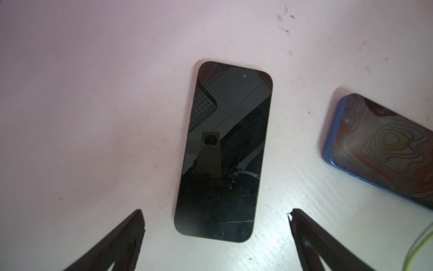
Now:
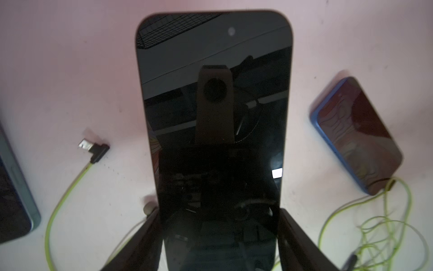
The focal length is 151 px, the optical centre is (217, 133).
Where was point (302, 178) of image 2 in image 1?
[344, 231]
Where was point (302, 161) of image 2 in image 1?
[336, 210]
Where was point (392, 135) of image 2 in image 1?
out of view
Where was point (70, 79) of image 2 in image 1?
[56, 240]
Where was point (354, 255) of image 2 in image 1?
out of view
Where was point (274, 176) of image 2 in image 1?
moved
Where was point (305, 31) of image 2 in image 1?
[276, 72]
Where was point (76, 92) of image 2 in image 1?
[65, 251]
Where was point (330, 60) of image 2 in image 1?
[318, 86]
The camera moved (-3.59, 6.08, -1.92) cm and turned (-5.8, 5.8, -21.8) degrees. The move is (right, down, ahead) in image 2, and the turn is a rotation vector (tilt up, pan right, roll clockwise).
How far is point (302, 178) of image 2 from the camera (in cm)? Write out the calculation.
In image 1: (344, 231)
Lens distortion: small, but non-square pixels can throw off triangulation
Depth by eye ≈ 19.1 cm
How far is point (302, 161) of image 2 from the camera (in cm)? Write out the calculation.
In image 1: (336, 210)
Lens distortion: small
With the camera's turn undone = (336, 210) rotated by (5.8, -5.8, 21.8) degrees = (278, 219)
Shift in y = 219 - 161 = 58 px
Pixels from centre = 219 - 133 = 86 px
Depth = (focal length · move down - pixels from centre · move ahead) / shift = (151 · 6.08 - 86 · (-1.92)) / 58 = (918.08 - (-165.12)) / 58 = 1083.2 / 58 = 18.7 cm
